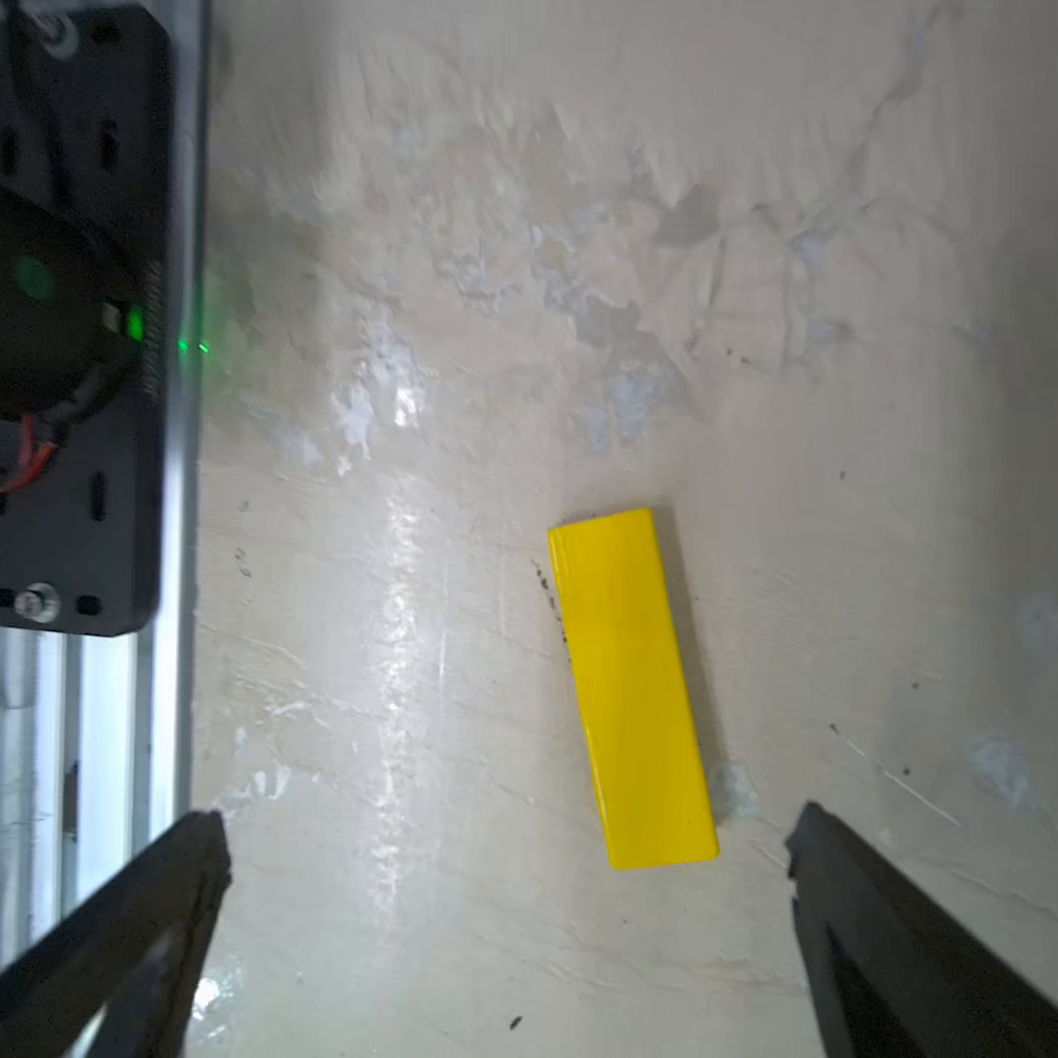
Tell me if the yellow block at pixel (609,575) would slide into a 4.9cm opening without touching the sides.
(A) Yes
(B) No
Answer: A
Give me the range from the camera to the yellow block at pixel (609,575).
(A) 16.8cm
(B) 9.0cm
(C) 4.9cm
Answer: A
